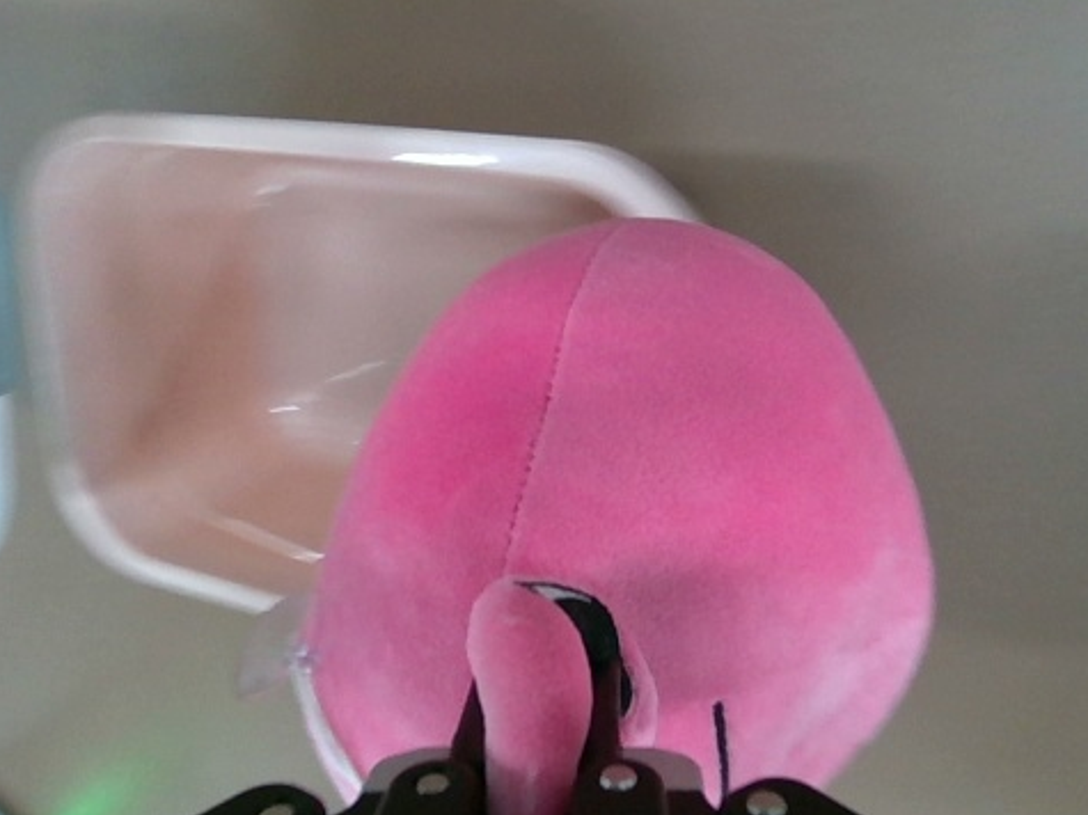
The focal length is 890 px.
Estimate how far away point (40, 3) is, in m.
0.558
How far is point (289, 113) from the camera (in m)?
0.522
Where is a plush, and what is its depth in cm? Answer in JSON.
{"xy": [642, 426], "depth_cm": 19.0}
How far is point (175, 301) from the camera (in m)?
0.490
